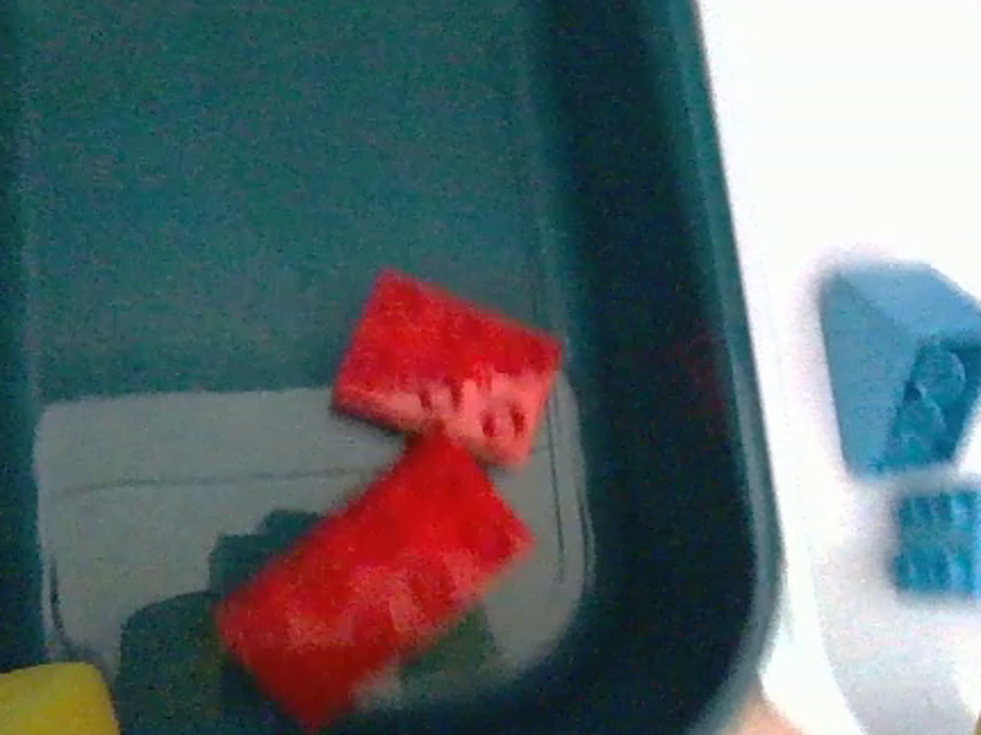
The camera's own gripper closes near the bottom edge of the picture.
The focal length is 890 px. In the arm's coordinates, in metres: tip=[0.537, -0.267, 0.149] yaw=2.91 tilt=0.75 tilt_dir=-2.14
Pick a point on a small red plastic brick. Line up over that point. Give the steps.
Small red plastic brick: pixel (390, 567)
Spot straight below the gripper: (398, 650)
Gap right in the image ≈ -0.003 m
Gap up in the image ≈ 0.018 m
Image right, in the arm's axes = (cos(yaw), sin(yaw)) = (cos(2.91), sin(2.91)) = (-0.973, 0.230)
Image up, in the arm's axes = (-sin(yaw), cos(yaw)) = (-0.230, -0.973)
Move = gap right × image right + gap up × image up = -0.003 × (-0.973, 0.230) + 0.018 × (-0.230, -0.973) = (-0.001, -0.018) m
New position = tip + move = (0.537, -0.267) + (-0.001, -0.018) = (0.536, -0.285) m
Distance to move = √((-0.001)² + (-0.018)²) = 0.018 m
Lined up before the move (within 0.02 m)? 0.018 < 0.02, so yes
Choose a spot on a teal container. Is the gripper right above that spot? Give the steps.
Teal container: pixel (158, 94)
Spot straight below the gripper: (398, 650)
Gap right in the image ≈ -0.064 m
Gap up in the image ≈ 0.133 m
Image right, in the arm's axes = (cos(yaw), sin(yaw)) = (cos(2.91), sin(2.91)) = (-0.973, 0.230)
Image up, in the arm's axes = (-sin(yaw), cos(yaw)) = (-0.230, -0.973)
Move = gap right × image right + gap up × image up = -0.064 × (-0.973, 0.230) + 0.133 × (-0.230, -0.973) = (0.032, -0.144) m
New position = tip + move = (0.537, -0.267) + (0.032, -0.144) = (0.569, -0.411) m
Distance to move = √(0.032² + (-0.144)²) = 0.148 m
Lined up (within 0.02 m)? 0.148 ≥ 0.02, so no
